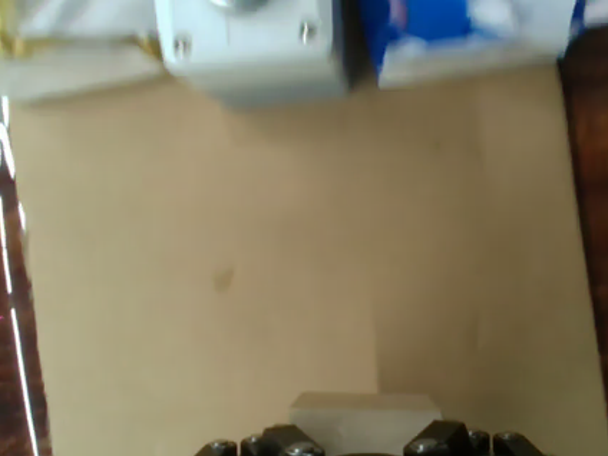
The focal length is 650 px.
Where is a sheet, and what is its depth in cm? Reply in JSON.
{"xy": [271, 244], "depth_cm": 34.1}
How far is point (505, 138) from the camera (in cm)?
33.4
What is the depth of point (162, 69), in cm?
33.1
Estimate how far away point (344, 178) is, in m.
0.339
